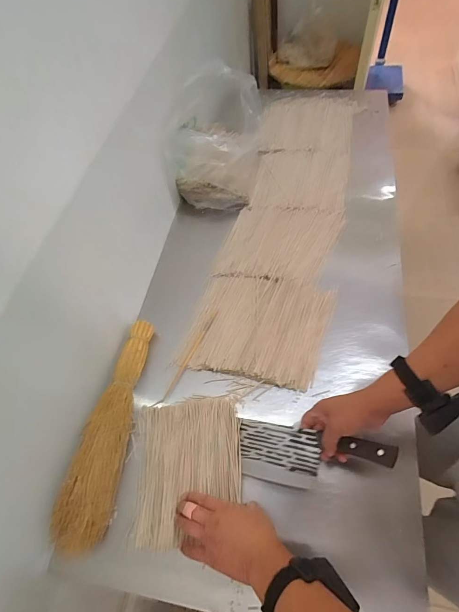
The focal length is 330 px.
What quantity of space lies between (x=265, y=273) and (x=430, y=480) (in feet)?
2.070

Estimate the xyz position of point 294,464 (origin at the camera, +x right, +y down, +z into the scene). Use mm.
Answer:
(109, 264, 535)

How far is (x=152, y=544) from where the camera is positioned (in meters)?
0.527

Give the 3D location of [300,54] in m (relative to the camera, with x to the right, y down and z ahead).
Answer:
(0.373, -1.308, 1.787)

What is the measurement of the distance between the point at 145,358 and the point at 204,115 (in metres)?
0.788

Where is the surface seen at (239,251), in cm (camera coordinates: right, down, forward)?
(2.6, -13.9, 86.5)

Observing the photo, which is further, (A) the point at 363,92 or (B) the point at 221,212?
(A) the point at 363,92

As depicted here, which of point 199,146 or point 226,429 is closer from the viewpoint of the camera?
point 226,429

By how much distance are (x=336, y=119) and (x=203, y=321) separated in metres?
0.856

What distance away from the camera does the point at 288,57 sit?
177.7cm

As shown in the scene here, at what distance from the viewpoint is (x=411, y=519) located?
30.78 inches

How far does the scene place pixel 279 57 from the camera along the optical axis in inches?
70.52

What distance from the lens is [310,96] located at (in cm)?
119.9

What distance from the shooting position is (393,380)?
46.5 centimetres

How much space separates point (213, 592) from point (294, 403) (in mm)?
333

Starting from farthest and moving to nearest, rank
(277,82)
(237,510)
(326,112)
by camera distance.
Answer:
(277,82) > (326,112) > (237,510)

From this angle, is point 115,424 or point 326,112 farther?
point 326,112

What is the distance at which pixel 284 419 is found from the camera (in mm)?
635

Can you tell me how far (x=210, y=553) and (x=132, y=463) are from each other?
0.742ft

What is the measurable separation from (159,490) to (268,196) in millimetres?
770

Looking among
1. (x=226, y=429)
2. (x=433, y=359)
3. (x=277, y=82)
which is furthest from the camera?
(x=277, y=82)

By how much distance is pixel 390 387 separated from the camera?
0.464 m

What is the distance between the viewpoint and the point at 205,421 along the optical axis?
604mm
